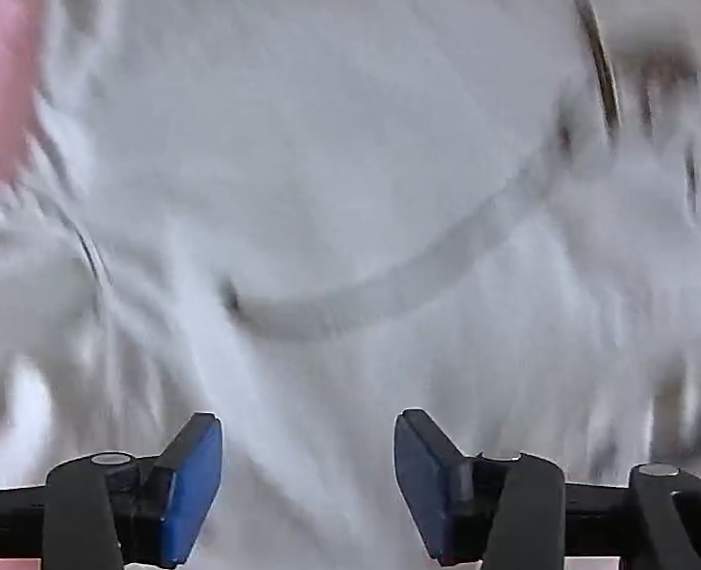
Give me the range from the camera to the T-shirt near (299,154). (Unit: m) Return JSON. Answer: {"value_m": 0.294}
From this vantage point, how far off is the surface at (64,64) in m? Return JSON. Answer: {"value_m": 0.359}
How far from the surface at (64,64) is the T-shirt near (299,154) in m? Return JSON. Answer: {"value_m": 0.164}
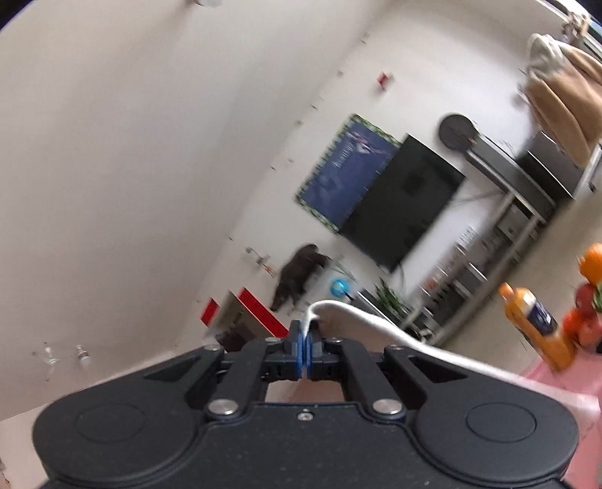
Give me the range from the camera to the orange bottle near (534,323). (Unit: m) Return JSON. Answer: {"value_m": 0.421}
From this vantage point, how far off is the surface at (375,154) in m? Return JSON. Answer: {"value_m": 2.439}
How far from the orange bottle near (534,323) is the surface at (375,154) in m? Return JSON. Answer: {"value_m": 2.314}
